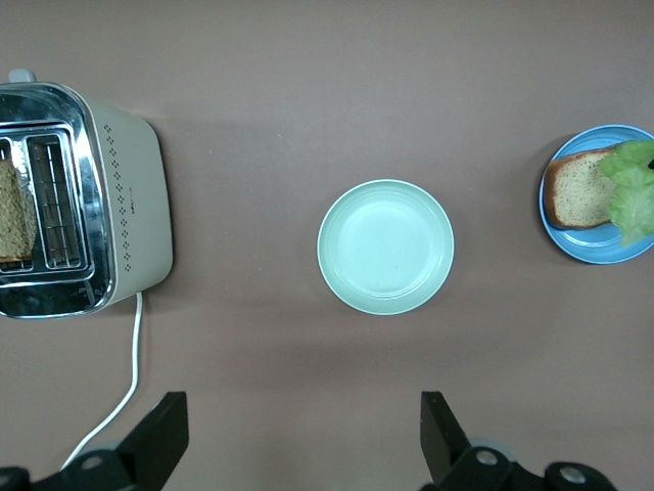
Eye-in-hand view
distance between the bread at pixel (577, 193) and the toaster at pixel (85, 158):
25 inches
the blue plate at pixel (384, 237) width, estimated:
8 inches
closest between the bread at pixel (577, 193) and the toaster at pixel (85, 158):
The toaster
